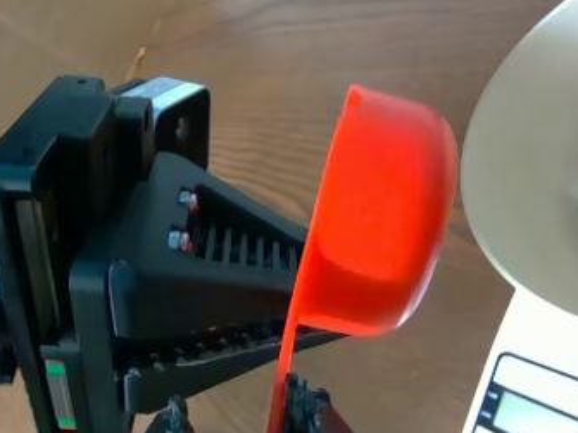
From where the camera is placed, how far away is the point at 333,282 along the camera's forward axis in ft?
0.39

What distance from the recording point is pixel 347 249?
119mm

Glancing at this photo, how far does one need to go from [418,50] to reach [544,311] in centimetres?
25.4

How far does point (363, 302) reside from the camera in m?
0.12

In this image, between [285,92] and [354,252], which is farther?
[285,92]

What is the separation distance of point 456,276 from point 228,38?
473mm

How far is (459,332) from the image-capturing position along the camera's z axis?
345 mm

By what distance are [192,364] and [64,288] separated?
3.8 centimetres

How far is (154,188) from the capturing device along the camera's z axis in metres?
0.15

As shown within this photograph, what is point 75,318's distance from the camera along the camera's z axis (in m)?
0.13

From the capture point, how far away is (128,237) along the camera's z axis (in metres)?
0.13

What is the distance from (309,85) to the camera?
0.55 meters

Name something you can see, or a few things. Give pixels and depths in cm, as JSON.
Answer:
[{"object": "red plastic scoop", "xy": [376, 200], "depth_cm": 12.1}]

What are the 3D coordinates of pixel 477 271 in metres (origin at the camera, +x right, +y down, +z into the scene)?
(0.113, 0.034, 0.355)

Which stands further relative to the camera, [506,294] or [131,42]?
[131,42]

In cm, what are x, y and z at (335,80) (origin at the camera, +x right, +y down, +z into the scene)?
(4.1, -12.4, 53.0)

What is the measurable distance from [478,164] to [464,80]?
0.18 metres

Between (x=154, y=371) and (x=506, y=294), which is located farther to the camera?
(x=506, y=294)
